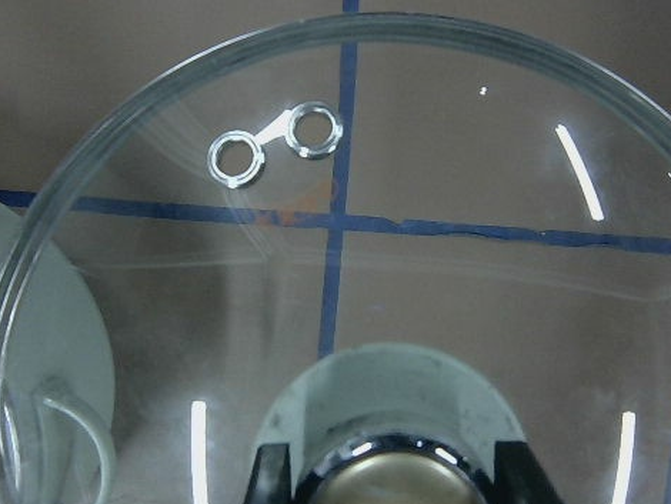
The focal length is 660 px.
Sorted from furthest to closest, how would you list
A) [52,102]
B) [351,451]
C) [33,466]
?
[52,102]
[33,466]
[351,451]

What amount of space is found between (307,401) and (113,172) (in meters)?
0.30

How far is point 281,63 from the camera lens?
1.311ft

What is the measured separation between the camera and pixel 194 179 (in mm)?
414

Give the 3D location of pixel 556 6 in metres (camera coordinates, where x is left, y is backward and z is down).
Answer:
(-0.132, -0.392, -0.147)

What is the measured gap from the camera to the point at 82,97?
410 mm

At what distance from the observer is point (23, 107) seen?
16.21 inches

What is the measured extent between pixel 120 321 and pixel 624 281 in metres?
0.32

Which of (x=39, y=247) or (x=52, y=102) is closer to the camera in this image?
(x=39, y=247)

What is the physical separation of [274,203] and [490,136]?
139mm

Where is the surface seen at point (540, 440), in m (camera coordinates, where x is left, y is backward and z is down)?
(-0.133, -0.434, 0.123)

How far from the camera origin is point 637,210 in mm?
409

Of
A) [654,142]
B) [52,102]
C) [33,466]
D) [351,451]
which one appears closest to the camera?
[351,451]

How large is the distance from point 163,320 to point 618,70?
322 millimetres

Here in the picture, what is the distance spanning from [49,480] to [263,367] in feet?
0.46

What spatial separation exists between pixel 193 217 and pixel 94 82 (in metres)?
0.10

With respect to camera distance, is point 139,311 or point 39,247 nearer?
point 39,247

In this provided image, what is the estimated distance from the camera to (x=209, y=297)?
42.6cm

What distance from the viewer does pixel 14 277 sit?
0.645ft

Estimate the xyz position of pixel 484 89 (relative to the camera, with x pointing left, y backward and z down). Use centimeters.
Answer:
(-9.1, -40.1, -9.9)

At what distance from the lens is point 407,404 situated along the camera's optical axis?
15.6 cm

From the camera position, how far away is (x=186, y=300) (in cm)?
42.6

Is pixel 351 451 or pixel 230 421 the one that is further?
pixel 230 421
